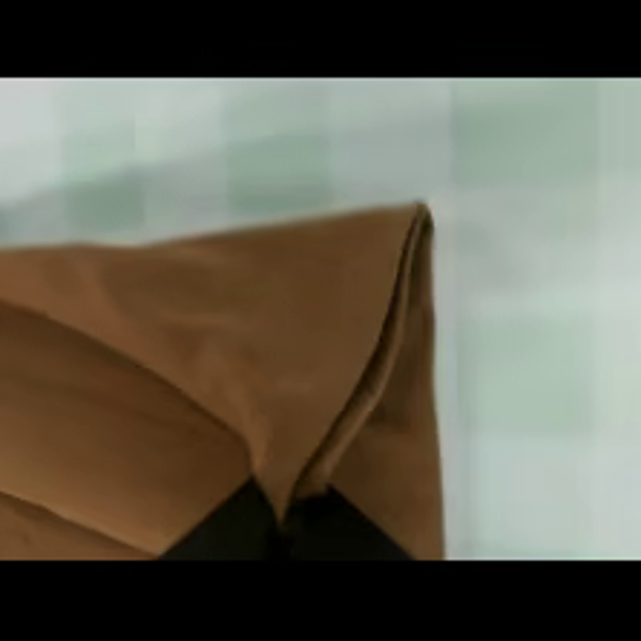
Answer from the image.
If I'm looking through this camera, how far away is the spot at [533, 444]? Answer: 21.3 cm.
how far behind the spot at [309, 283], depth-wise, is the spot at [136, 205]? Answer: 4.3 cm.
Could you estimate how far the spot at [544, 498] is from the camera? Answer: 21.5 cm.
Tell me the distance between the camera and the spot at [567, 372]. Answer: 20.5 cm.
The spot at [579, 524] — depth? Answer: 21.3 cm.
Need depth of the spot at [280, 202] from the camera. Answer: 23.4 cm.
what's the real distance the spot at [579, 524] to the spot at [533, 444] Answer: 2.9 cm.
